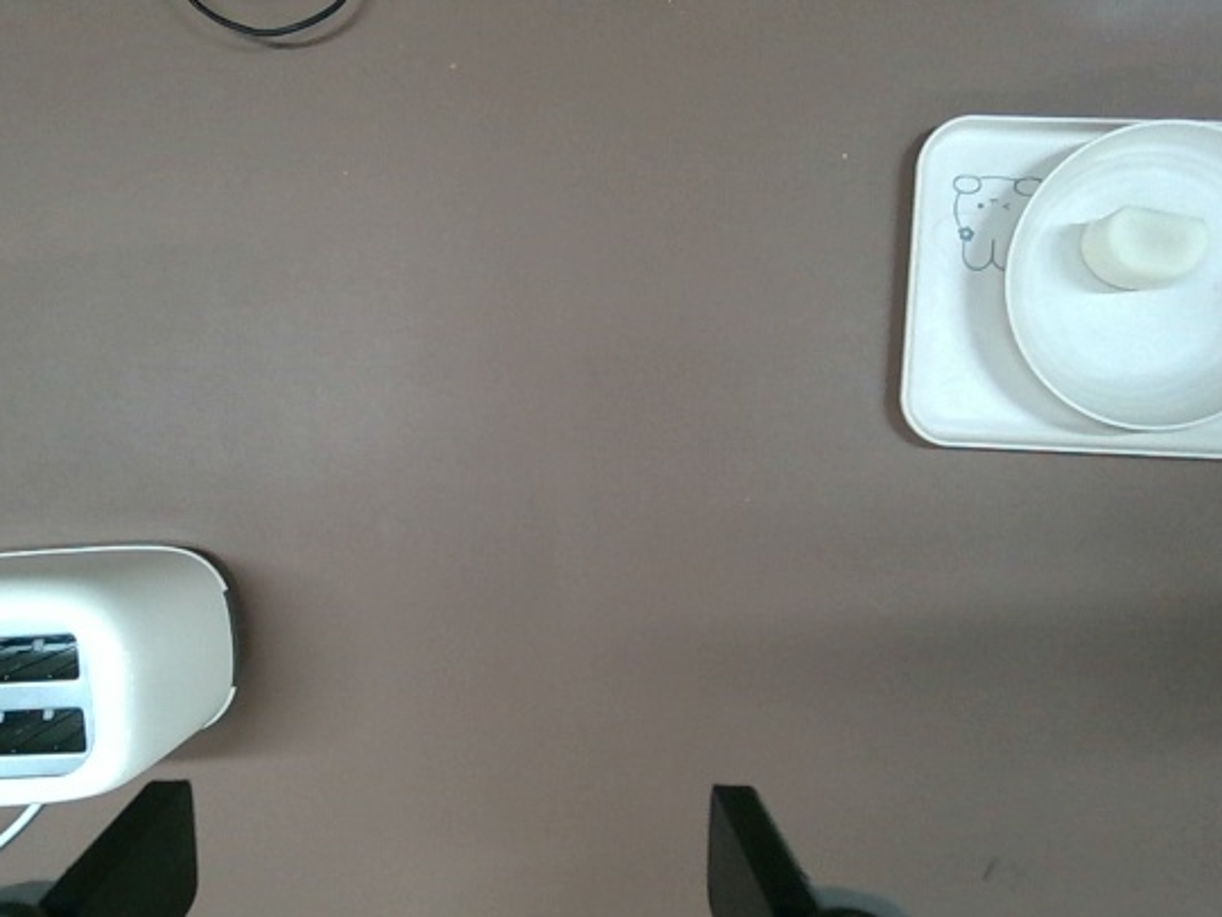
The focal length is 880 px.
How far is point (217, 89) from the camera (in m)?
0.613
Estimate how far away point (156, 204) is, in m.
0.620
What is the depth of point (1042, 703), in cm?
61.0
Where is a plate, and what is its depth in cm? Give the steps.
Position in the image: (1128, 355)
Opposite edges: (1113, 132), (1113, 425)
Size in pixels = 425 − 132 = 293 px
Real size ≈ 19.4 cm
Distance from the camera = focal length × real size ÷ size in pixels = 880 × 19.4 ÷ 293 = 58.3 cm
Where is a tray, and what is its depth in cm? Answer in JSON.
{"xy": [974, 394], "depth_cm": 59.7}
